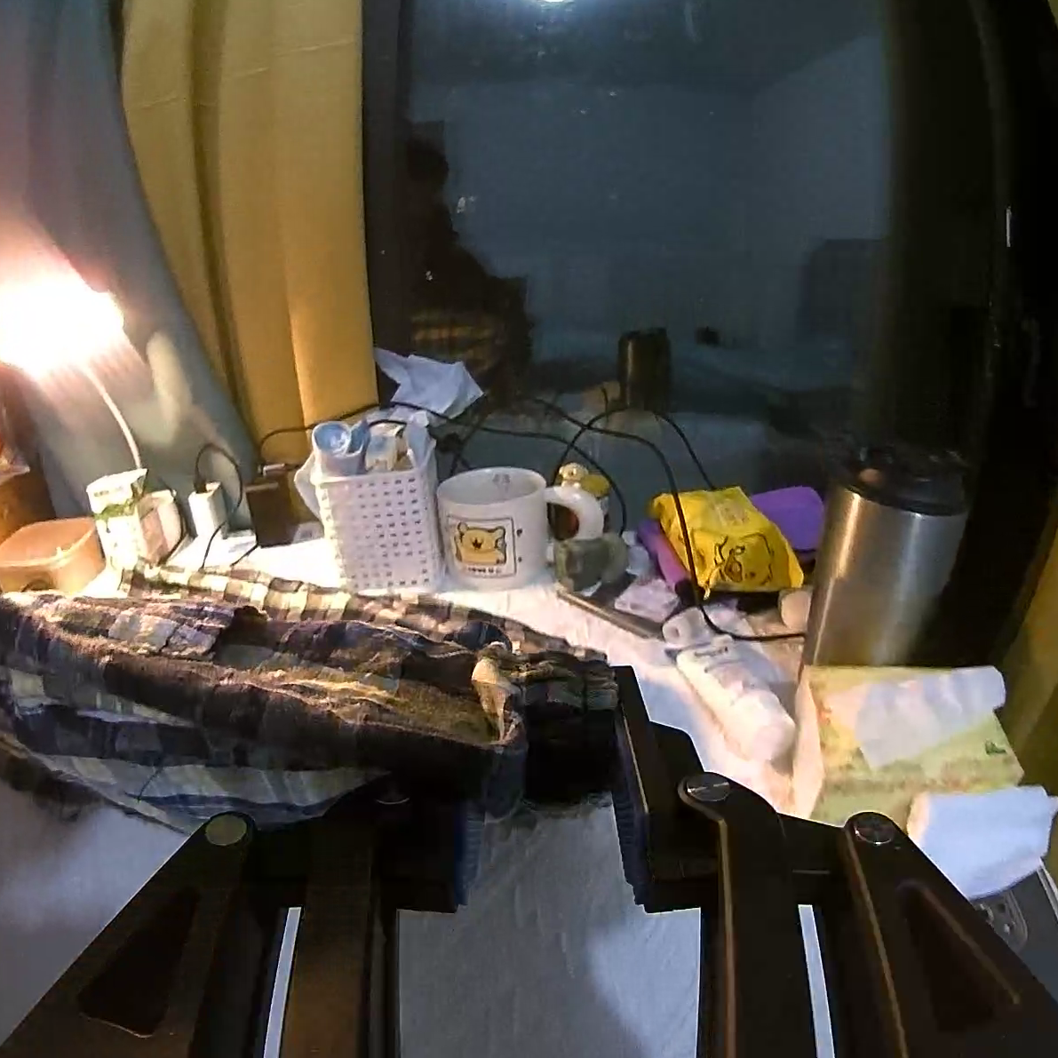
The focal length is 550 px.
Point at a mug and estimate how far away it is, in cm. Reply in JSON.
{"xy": [492, 529], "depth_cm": 44.7}
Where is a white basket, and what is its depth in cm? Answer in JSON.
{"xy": [381, 515], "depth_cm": 43.2}
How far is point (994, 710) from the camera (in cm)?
21.1
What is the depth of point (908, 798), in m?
0.196
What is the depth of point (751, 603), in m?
0.427
